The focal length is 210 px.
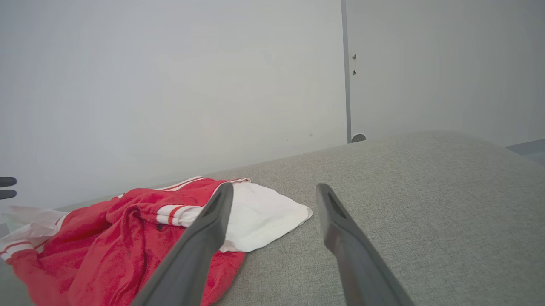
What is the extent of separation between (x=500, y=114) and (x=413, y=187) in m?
0.664

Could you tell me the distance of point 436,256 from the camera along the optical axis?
169mm

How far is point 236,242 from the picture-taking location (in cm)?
21.2

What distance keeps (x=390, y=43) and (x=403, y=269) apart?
1.811ft

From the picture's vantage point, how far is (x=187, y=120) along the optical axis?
526mm

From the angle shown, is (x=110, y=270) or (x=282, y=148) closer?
(x=110, y=270)

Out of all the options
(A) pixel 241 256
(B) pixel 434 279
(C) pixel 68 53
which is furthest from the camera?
(C) pixel 68 53

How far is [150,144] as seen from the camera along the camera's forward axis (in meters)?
0.549

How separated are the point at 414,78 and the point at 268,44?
0.411m

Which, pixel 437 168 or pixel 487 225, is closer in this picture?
pixel 487 225

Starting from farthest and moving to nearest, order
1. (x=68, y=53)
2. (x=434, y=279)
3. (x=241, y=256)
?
(x=68, y=53), (x=241, y=256), (x=434, y=279)

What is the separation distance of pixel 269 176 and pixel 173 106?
33.1cm

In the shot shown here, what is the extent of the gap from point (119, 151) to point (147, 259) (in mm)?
479

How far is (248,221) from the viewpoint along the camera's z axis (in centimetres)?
22.5

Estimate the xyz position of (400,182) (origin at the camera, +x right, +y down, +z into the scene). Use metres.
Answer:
(0.159, 0.035, 0.258)

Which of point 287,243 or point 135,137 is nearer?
point 287,243

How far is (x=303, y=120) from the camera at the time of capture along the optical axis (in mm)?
544

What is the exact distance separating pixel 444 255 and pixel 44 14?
2.508 feet

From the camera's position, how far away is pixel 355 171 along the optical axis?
0.297m

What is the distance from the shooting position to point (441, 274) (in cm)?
15.7

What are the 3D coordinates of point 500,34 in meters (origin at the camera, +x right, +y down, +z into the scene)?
(0.595, -0.312, 0.509)

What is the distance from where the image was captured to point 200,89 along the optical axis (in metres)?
0.497

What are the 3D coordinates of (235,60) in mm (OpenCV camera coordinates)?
(-80, -212, 476)
